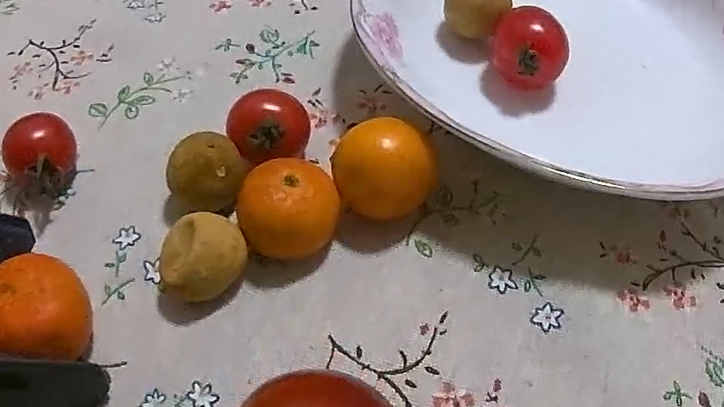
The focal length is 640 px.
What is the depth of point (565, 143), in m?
0.211
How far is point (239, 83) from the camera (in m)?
0.248
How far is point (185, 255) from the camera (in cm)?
18.2
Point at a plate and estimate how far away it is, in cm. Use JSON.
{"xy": [679, 97], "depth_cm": 22.0}
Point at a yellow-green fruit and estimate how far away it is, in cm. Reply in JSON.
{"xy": [206, 249], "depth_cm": 18.1}
